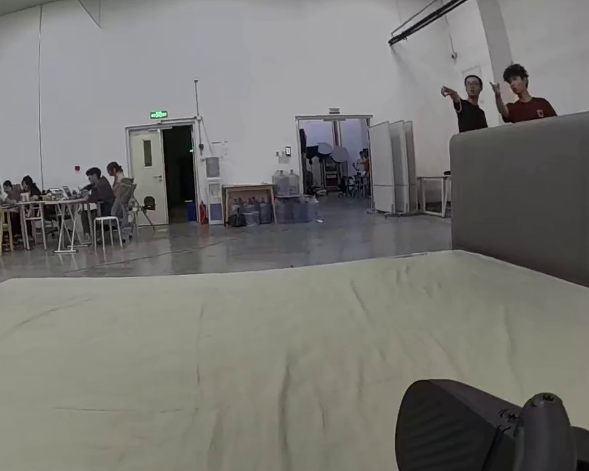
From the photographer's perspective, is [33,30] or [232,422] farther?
[33,30]

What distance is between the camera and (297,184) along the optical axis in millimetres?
7117

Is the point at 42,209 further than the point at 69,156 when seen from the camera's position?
No

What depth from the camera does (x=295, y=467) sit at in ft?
1.309

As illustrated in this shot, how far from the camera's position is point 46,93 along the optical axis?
5.957 m

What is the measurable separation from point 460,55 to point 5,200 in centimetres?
990.9

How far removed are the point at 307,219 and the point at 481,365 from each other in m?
6.253

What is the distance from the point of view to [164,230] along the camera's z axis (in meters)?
6.306

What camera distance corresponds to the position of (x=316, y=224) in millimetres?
6353

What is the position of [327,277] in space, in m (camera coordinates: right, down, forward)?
(0.117, 0.144, 1.242)

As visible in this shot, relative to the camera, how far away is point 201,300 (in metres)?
1.024

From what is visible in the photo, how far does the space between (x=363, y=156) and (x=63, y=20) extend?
761.5cm

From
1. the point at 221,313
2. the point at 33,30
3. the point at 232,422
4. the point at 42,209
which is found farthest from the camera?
the point at 33,30

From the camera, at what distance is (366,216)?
7.228 metres

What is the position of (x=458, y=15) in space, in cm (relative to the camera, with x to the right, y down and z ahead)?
(430.4, -504.8, 728.2)

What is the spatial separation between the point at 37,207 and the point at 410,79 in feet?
26.788

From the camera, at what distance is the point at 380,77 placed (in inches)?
301.71

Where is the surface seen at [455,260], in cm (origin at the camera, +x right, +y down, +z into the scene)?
(64.1, 10.4, 136.3)

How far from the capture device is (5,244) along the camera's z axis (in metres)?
4.328

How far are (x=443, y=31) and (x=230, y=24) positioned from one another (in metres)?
5.352

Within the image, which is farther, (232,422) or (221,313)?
(221,313)

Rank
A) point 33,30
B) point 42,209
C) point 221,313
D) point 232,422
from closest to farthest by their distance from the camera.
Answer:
point 232,422 < point 221,313 < point 42,209 < point 33,30

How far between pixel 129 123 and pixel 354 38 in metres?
5.340
